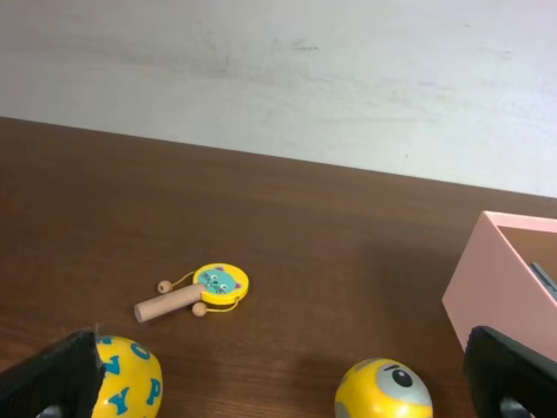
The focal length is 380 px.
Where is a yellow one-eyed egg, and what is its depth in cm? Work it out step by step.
Location: (381, 394)
Edge pixels: (336, 392), (428, 392)
Size in pixels = 428 - 336 = 92 px
Physical size ~ 5.4 cm
Depth = focal length * physical size / size in pixels = 380 * 5.4 / 92 = 22.3 cm
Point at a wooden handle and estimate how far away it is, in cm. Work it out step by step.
Location: (165, 302)
Edge pixels: (136, 314), (203, 290)
Size in pixels = sqrt((203 - 136)**2 + (314 - 290)**2) = 71 px
Physical size ~ 5.6 cm
Depth = focal length * physical size / size in pixels = 380 * 5.6 / 71 = 30.0 cm
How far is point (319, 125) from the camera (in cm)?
59.3
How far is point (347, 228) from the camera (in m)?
0.467
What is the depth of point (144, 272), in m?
0.358
